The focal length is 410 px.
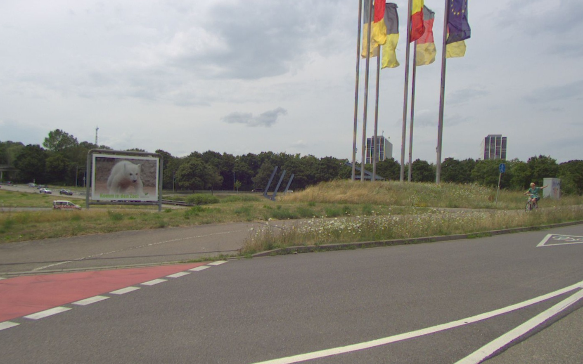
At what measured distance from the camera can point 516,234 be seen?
14233 mm

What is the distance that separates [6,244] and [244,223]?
735cm

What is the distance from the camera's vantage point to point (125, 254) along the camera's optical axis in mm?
9305

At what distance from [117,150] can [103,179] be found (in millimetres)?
3608

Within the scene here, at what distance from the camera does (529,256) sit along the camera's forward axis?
9766 mm

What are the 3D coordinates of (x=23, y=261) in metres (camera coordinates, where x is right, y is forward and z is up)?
(-5.87, 8.40, -1.68)

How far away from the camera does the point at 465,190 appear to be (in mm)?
33719

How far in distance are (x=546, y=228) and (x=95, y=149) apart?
4194 centimetres

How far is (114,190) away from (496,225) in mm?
40368

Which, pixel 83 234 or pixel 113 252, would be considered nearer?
pixel 113 252

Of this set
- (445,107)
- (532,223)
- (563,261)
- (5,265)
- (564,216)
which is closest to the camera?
(5,265)

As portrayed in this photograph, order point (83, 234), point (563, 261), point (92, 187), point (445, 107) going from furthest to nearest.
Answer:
point (92, 187)
point (445, 107)
point (83, 234)
point (563, 261)

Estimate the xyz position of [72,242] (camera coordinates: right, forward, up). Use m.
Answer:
(-5.85, 10.42, -1.56)

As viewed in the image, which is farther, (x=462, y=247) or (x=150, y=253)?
(x=462, y=247)

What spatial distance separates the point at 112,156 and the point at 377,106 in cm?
2962

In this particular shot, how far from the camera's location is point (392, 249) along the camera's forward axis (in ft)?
35.4

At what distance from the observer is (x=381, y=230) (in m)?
12.3

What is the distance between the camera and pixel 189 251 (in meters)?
9.99

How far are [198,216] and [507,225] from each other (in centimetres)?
1148

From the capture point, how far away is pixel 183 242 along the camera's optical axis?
10.9 meters

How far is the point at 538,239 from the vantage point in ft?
43.4

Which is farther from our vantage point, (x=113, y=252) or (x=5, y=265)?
(x=113, y=252)

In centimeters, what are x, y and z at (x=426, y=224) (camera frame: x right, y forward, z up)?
(429, 1369, -131)
